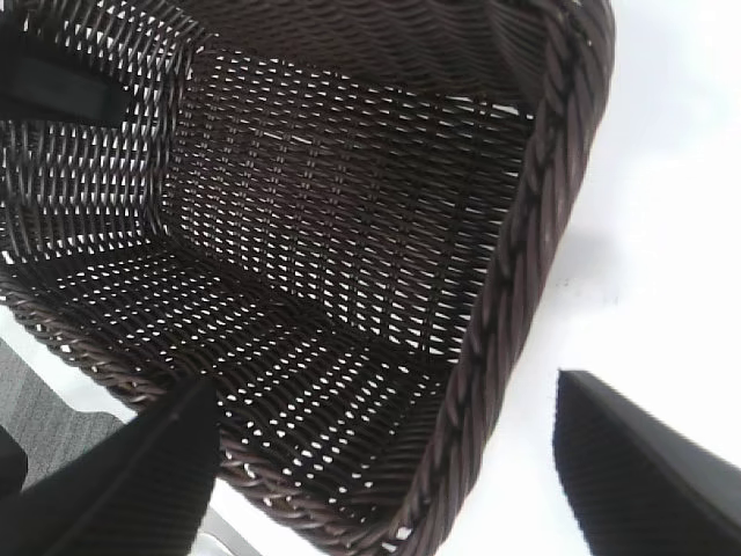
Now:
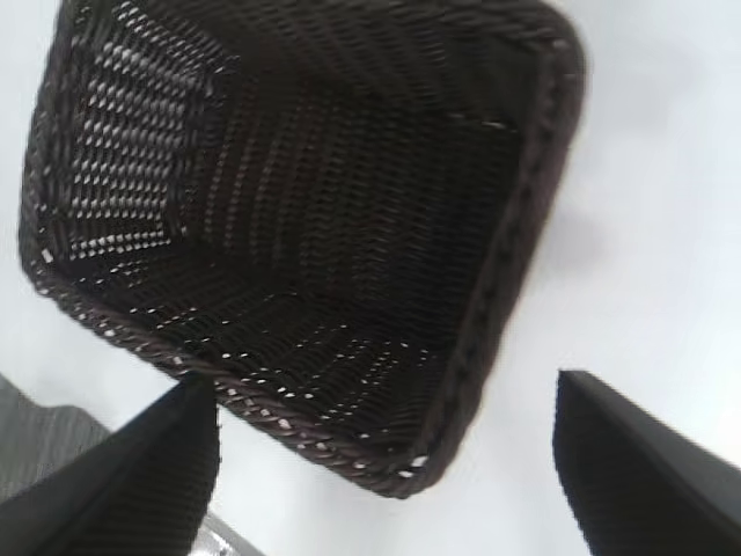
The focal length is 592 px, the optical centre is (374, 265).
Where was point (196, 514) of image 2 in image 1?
on the gripper
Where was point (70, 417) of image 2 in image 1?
[104, 422]
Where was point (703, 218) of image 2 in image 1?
out of view
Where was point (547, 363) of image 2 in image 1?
hidden
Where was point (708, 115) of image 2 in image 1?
out of view
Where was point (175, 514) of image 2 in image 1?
on the gripper
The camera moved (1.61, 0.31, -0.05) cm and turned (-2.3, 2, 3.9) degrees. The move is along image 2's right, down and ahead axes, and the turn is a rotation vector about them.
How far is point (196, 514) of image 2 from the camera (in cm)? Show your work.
Match in image 1: it moves with the camera, so can't triangulate
Depth by eye ~ 10.9 cm
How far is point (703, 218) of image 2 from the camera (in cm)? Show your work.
Match in image 1: out of view, so can't triangulate
Depth by eye ~ 27.6 cm
